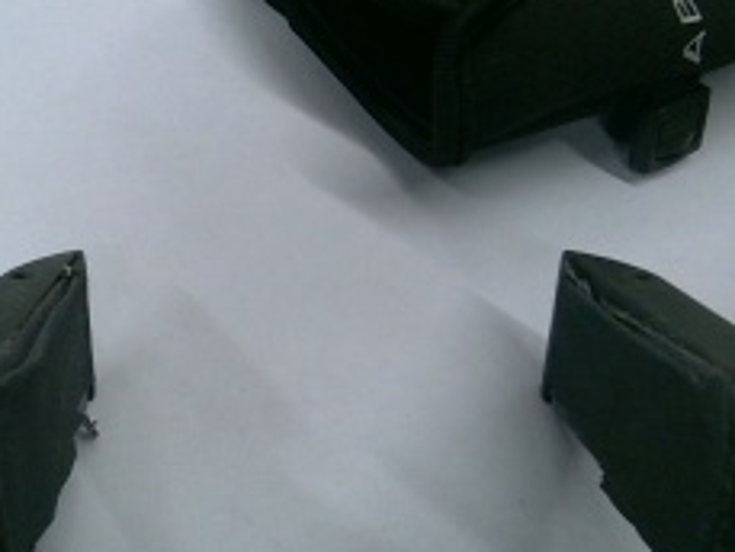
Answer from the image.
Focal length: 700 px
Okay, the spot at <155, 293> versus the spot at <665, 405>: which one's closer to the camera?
the spot at <665, 405>
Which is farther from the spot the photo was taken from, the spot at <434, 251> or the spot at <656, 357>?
the spot at <434, 251>
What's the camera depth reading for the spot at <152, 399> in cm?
about 10.4 cm
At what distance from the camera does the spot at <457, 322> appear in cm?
about 11.8 cm
